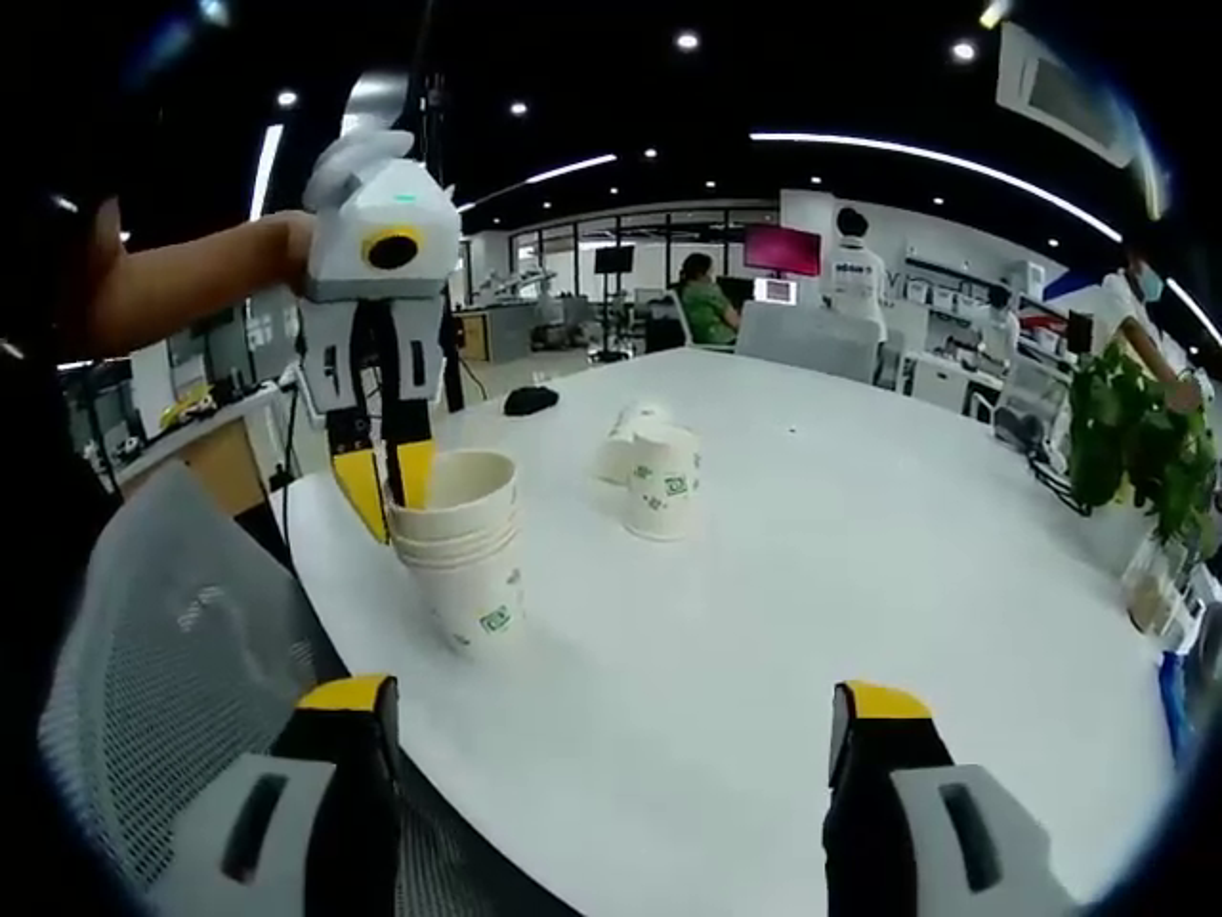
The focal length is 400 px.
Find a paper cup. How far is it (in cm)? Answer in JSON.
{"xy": [663, 478], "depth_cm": 32.3}
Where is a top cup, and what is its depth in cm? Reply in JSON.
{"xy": [472, 486], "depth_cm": 22.9}
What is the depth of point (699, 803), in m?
0.150
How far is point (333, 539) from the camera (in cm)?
34.0
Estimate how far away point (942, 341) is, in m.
3.170
